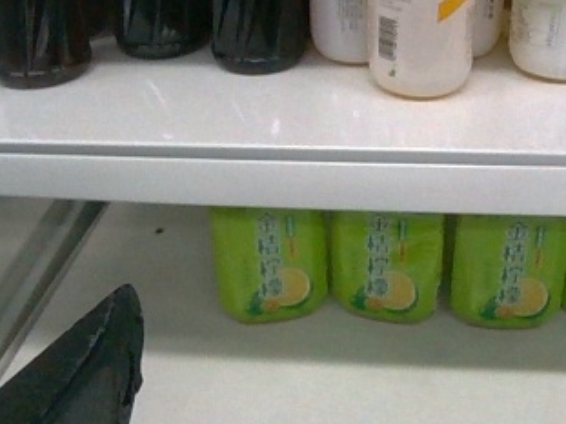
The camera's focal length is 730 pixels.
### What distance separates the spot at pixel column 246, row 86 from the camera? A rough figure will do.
464 millimeters, roughly.

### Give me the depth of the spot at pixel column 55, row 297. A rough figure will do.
It's roughly 711 millimeters from the lens.

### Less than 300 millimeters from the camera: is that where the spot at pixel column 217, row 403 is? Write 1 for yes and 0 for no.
0

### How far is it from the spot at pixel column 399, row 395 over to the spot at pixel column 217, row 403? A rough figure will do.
Just about 140 millimeters.

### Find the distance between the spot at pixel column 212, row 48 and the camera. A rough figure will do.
485 millimeters or so.

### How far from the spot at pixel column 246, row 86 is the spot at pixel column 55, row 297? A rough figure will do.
Roughly 346 millimeters.

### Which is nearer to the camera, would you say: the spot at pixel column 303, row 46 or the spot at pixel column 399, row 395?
Pretty sure it's the spot at pixel column 303, row 46.

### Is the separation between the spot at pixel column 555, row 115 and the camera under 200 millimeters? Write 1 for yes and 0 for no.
0

